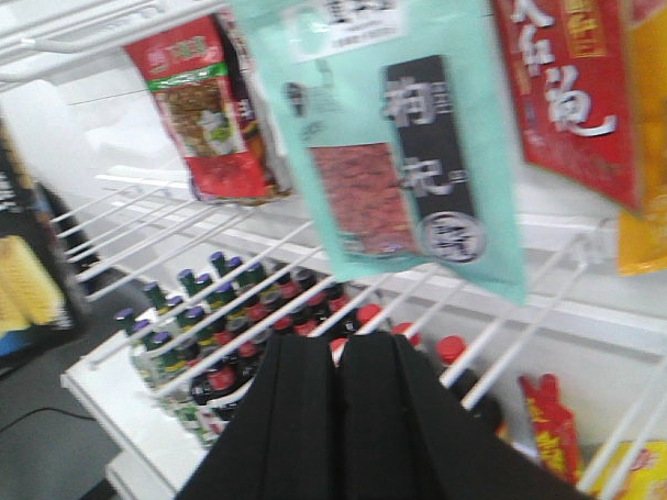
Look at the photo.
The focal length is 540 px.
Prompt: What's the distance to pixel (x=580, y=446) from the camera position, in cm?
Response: 64.9 cm

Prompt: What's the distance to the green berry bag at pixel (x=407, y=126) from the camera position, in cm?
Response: 24.9 cm

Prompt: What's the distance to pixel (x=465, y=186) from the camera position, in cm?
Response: 25.0 cm

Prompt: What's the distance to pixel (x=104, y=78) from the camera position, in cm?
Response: 94.9 cm

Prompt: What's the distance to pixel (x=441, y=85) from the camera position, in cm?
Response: 22.8 cm

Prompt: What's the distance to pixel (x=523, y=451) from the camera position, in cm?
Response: 68.2 cm

